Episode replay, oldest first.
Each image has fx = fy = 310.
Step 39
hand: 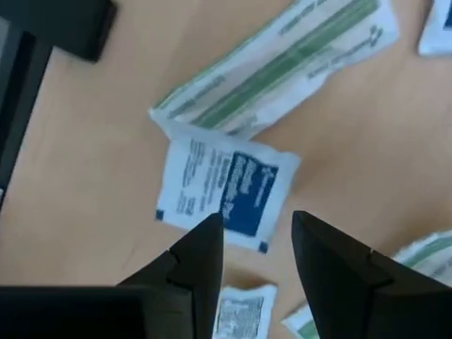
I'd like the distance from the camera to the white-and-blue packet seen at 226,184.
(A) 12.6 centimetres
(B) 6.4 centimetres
(A) 12.6 centimetres
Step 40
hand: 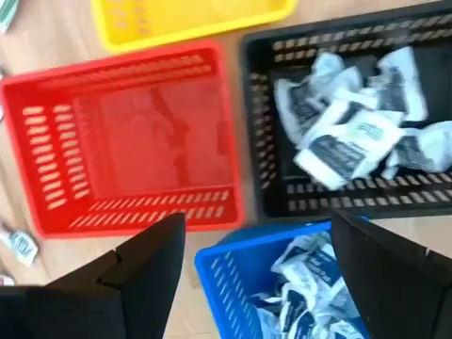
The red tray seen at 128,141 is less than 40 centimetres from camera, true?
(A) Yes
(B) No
(A) Yes
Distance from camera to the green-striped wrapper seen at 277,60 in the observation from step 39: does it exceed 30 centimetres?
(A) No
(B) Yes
(A) No
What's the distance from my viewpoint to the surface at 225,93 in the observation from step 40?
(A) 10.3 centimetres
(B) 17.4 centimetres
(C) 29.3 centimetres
(B) 17.4 centimetres
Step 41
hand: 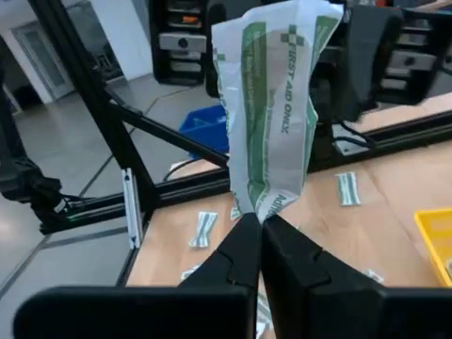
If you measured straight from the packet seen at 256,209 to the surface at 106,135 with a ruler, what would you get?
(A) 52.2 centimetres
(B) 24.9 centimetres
(A) 52.2 centimetres
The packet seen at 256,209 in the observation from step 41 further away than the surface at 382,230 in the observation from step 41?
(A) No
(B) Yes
(A) No
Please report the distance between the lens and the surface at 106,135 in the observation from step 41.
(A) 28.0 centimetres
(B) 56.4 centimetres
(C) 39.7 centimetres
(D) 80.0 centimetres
(B) 56.4 centimetres
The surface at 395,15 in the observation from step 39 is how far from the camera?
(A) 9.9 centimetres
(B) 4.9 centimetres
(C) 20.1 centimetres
(A) 9.9 centimetres
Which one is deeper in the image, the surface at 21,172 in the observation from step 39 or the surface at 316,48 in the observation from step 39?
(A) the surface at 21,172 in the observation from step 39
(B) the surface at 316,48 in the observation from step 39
(A) the surface at 21,172 in the observation from step 39
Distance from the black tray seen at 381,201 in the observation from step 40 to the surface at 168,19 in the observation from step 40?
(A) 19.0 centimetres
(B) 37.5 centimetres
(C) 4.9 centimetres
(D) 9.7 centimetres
(A) 19.0 centimetres
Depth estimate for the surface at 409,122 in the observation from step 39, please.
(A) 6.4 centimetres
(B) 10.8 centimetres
(B) 10.8 centimetres
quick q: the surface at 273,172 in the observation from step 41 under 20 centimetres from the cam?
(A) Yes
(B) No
(A) Yes
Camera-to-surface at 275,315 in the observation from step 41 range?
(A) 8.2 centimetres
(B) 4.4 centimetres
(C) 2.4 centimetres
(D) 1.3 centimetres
(A) 8.2 centimetres
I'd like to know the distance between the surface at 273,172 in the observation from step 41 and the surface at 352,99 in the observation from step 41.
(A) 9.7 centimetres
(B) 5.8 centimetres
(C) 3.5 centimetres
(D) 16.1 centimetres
(B) 5.8 centimetres
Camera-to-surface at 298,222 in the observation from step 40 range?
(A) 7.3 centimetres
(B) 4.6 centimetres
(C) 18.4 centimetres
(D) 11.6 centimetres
(C) 18.4 centimetres
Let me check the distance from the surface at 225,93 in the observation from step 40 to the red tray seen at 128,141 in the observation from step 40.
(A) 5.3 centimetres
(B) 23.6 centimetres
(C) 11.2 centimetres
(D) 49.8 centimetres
(C) 11.2 centimetres
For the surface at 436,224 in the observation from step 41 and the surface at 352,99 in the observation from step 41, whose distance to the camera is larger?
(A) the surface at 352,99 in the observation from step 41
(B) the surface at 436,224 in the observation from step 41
(B) the surface at 436,224 in the observation from step 41
